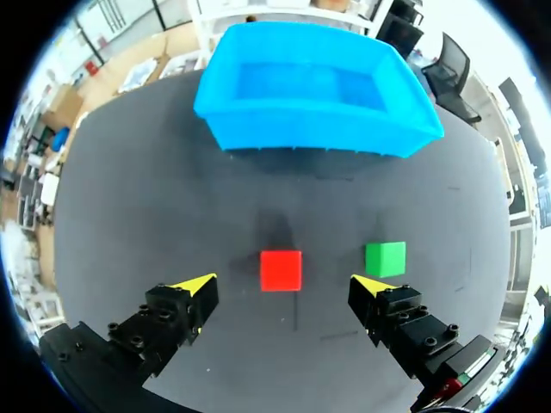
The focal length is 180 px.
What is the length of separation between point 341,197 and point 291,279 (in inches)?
3.64

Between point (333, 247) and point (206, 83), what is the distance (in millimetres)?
182

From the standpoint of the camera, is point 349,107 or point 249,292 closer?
point 349,107

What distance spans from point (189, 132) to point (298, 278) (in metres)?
0.188

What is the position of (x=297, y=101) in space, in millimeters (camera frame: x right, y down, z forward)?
(10, -74, 108)

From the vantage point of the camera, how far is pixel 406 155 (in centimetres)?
17.7

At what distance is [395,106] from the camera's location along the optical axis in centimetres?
17.8

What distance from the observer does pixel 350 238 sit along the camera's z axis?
0.166m

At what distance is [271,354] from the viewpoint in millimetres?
140

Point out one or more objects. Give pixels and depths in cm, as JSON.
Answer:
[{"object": "green cube", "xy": [386, 258], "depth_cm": 13.6}, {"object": "red cube", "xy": [281, 268], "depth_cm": 12.9}, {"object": "blue plastic box", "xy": [315, 91], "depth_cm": 19.2}]

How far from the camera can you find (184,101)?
0.183 metres

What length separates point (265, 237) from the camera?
16.1 cm

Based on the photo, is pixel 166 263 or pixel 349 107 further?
pixel 166 263

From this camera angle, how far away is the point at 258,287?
0.499ft

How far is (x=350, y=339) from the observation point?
14.7 cm

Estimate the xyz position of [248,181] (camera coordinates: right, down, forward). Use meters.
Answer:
(-0.033, -0.028, 0.168)

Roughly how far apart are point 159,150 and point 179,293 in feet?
0.571

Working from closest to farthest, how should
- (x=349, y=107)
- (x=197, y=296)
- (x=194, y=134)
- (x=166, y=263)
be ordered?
(x=197, y=296), (x=349, y=107), (x=166, y=263), (x=194, y=134)
